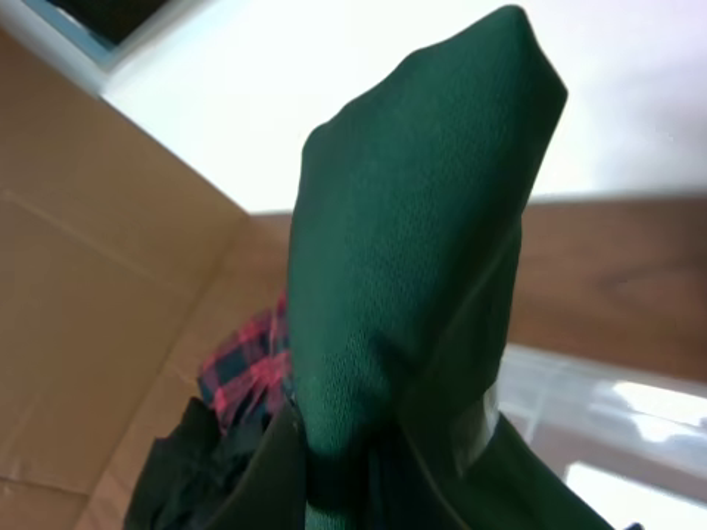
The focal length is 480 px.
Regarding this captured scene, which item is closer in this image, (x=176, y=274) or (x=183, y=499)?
(x=183, y=499)

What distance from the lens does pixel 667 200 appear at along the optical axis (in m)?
0.464

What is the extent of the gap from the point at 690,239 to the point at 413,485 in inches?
18.77

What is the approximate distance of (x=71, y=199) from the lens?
0.782 m

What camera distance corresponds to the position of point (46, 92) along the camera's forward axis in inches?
29.54

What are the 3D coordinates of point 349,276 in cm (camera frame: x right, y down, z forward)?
(-0.1, 0.2, 8.8)

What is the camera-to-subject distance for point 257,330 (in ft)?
2.231

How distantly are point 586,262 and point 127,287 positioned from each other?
741 millimetres

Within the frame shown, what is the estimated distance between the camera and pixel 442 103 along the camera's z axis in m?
0.088

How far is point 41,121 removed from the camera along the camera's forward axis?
748mm

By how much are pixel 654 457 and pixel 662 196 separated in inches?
9.75

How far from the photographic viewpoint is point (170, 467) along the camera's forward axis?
628 millimetres

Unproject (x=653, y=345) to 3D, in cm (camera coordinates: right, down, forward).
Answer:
(25.2, 6.8, 40.7)

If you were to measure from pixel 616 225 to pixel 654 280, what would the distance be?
0.073 meters

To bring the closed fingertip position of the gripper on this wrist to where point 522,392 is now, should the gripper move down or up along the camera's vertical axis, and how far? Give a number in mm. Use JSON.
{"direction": "down", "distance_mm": 84}

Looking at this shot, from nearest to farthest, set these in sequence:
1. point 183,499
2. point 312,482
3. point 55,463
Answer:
point 312,482 → point 183,499 → point 55,463

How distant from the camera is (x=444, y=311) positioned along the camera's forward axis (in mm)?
90

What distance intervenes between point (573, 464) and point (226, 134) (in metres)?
0.622

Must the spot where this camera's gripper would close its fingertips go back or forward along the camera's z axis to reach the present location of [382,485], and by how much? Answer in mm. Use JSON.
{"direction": "back", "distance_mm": 32}

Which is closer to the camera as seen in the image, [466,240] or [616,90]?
[466,240]

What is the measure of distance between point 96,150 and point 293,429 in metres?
0.874

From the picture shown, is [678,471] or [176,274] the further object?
[176,274]

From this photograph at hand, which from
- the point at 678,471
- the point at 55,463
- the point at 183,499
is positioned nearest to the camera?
the point at 678,471

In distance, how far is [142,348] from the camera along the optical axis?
0.869 m

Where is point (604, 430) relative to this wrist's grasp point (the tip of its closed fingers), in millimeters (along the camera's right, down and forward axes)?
(207, 101, 298)

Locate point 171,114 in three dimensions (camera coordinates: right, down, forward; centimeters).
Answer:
(-29.0, -24.1, 75.0)

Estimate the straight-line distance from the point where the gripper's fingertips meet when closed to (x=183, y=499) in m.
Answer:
0.569
